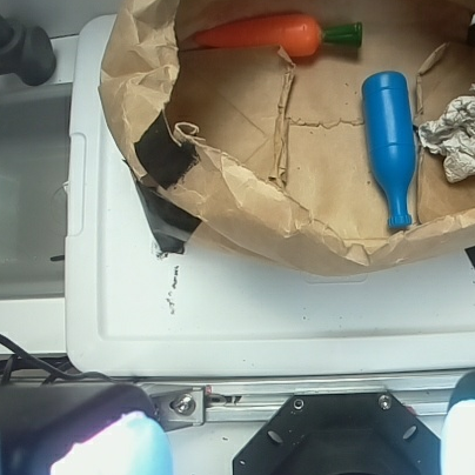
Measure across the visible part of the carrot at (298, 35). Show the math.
True size ≈ 12.5 cm
Edges: (194, 35), (360, 35)
Apparent size = 360 - 194 = 166 px
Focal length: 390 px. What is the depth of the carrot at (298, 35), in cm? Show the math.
Depth = focal length * true size / apparent size = 390 * 12.5 / 166 = 29.4 cm
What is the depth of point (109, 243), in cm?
29.7
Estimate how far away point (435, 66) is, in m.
0.285
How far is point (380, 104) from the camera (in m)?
0.270
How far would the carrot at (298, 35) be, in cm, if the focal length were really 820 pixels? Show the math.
Depth = focal length * true size / apparent size = 820 * 12.5 / 166 = 61.7 cm
